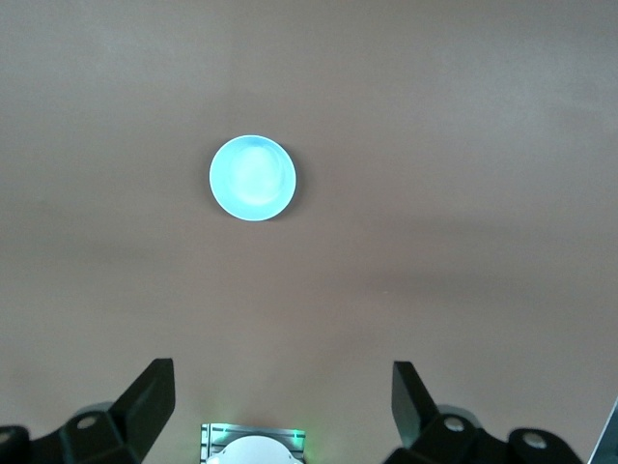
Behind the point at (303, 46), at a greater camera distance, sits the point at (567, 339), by 142 mm.
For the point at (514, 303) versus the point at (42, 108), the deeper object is the point at (514, 303).
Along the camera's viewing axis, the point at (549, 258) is 611 mm out.
